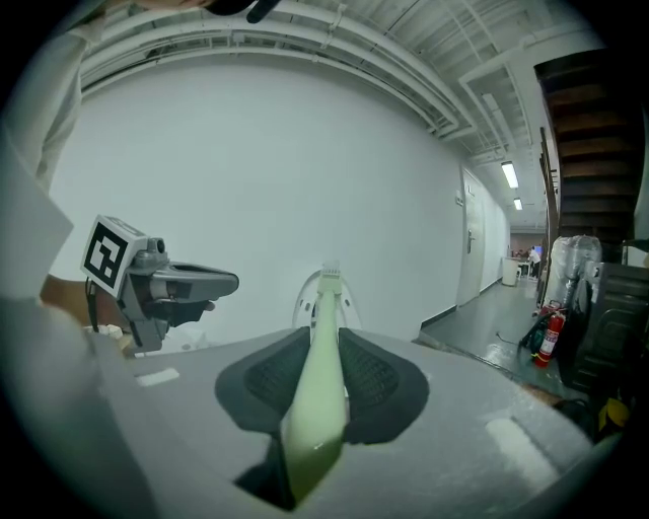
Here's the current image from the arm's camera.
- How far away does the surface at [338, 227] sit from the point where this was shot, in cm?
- Approx. 91.2 cm.
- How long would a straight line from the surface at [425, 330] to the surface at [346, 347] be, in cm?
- Approx. 172.9 cm.
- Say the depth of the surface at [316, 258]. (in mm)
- Approx. 872 mm.
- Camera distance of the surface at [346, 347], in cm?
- Approx. 9.6 cm.
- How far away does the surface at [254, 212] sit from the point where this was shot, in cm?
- Approx. 73.3 cm.
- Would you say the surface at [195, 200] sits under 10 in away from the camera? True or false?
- False.
